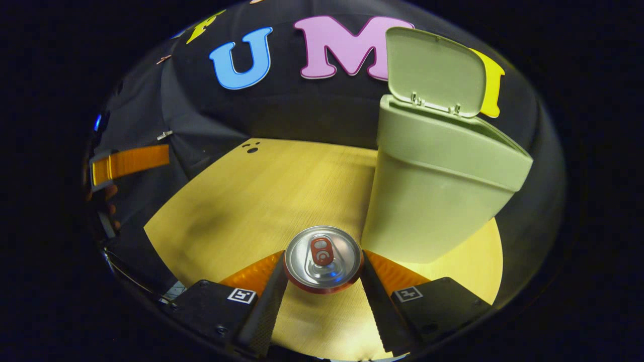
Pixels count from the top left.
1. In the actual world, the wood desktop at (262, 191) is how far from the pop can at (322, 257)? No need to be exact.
Approx. 40 cm.
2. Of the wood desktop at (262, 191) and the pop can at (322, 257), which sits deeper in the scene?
The wood desktop.
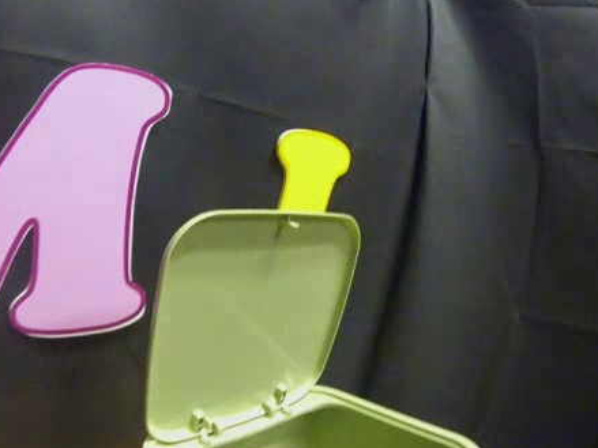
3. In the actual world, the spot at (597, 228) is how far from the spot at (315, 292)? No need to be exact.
Approx. 71 cm.
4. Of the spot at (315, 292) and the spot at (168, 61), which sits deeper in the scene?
The spot at (168, 61).
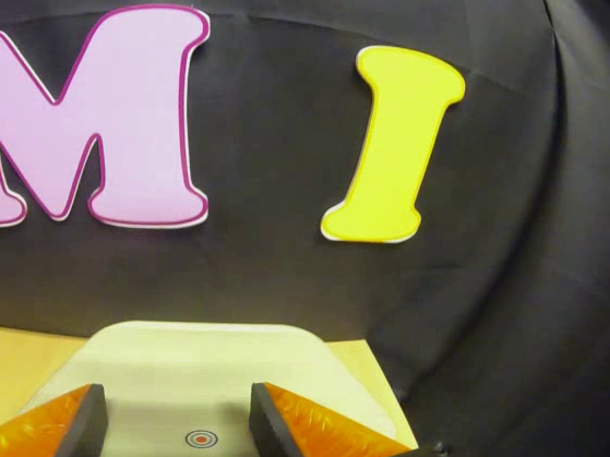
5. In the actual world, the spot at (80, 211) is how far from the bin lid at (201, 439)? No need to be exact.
Approx. 36 cm.
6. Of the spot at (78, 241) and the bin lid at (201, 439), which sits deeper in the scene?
The spot at (78, 241).
